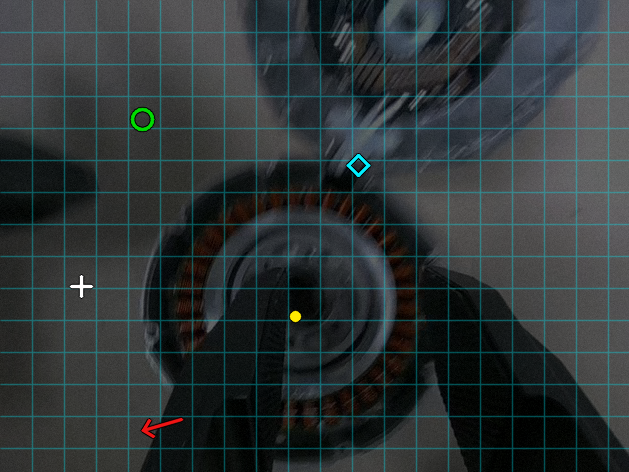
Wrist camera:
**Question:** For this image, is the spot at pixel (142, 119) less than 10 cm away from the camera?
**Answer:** No

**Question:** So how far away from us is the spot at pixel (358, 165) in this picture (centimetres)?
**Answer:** 13.1 cm

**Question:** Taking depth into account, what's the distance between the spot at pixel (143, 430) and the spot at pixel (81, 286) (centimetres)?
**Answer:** 5.5 cm

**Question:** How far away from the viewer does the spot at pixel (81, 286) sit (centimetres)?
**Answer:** 14.1 cm

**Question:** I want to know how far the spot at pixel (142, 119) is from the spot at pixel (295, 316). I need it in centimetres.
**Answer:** 10.9 cm

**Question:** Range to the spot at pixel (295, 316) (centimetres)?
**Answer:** 12.2 cm

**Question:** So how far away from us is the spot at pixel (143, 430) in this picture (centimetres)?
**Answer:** 12.8 cm

